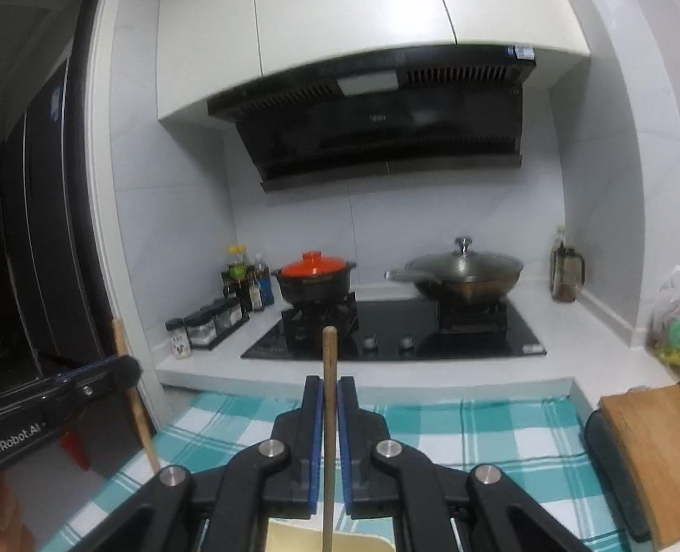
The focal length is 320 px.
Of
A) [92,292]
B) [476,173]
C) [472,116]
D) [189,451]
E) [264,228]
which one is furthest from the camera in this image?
[264,228]

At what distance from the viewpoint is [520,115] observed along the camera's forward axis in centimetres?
74.4

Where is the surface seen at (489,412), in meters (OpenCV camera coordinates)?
(0.289, 0.255, 0.527)

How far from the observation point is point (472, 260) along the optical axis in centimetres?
76.9

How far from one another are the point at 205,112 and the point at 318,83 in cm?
41.0

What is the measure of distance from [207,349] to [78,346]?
50.0cm

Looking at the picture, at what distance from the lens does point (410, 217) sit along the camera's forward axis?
1080 mm

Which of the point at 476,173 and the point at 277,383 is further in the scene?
the point at 476,173

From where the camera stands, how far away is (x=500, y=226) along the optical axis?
3.288 ft

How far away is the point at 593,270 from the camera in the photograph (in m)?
0.737

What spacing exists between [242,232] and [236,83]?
640mm

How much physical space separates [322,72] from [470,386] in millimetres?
783

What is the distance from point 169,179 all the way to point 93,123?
0.334 meters

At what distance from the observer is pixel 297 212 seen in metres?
1.171

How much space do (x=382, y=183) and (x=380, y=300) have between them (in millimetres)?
408

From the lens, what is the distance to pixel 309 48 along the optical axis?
0.655 meters

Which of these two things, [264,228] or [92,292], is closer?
[92,292]

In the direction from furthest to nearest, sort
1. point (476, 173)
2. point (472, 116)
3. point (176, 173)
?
1. point (476, 173)
2. point (176, 173)
3. point (472, 116)

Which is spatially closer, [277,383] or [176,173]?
[277,383]

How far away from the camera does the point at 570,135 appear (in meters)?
0.755

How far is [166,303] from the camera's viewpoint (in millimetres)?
842

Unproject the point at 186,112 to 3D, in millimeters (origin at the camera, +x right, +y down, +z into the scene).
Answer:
(-467, -519, 818)

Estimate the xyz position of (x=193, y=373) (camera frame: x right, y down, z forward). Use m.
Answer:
(-0.373, 0.244, 0.725)
